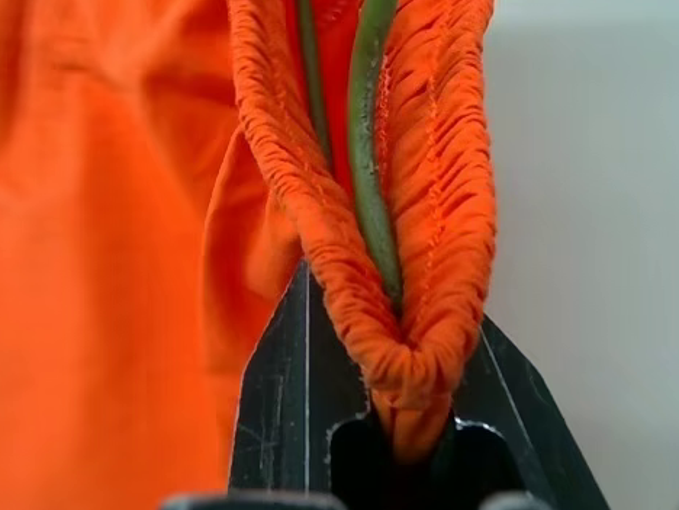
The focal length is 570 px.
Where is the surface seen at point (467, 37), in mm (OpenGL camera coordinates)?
(18, 30, -79)

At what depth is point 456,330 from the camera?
0.063 m

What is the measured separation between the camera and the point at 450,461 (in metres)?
0.062

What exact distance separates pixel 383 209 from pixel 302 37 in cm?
4.8

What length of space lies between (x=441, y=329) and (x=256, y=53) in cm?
5.0

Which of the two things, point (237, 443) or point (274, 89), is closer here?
point (237, 443)

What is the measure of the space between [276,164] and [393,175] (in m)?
0.015

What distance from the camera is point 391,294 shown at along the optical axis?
0.224 feet

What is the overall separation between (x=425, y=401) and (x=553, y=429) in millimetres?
14

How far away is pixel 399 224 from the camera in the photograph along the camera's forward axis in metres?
0.071

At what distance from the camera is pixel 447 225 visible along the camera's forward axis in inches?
2.65

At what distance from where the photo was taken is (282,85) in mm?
85

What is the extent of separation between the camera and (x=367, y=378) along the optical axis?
6.1cm

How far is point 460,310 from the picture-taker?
64mm

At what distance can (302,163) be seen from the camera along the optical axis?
0.240 ft

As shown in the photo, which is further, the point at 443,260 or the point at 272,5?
the point at 272,5

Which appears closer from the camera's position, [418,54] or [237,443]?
[237,443]

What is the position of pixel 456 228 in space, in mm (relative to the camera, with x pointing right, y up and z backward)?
(14, 3, -67)

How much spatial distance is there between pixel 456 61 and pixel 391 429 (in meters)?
0.049

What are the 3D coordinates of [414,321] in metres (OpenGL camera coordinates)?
(0.008, -0.008, -0.066)
